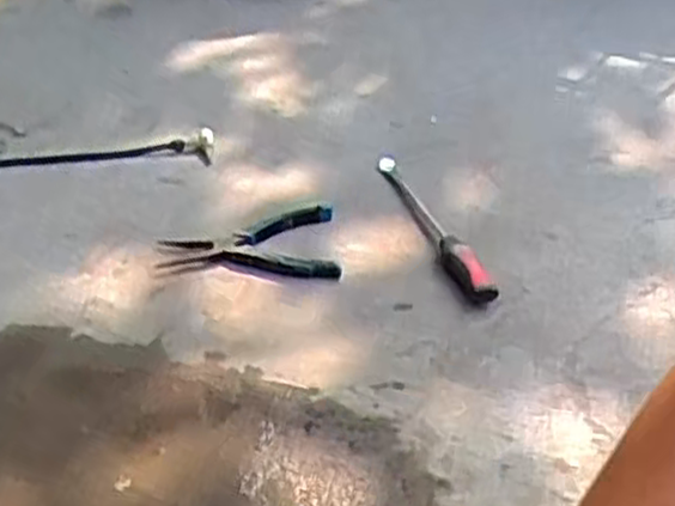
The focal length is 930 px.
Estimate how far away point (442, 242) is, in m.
1.019
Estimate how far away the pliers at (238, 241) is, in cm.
98.7
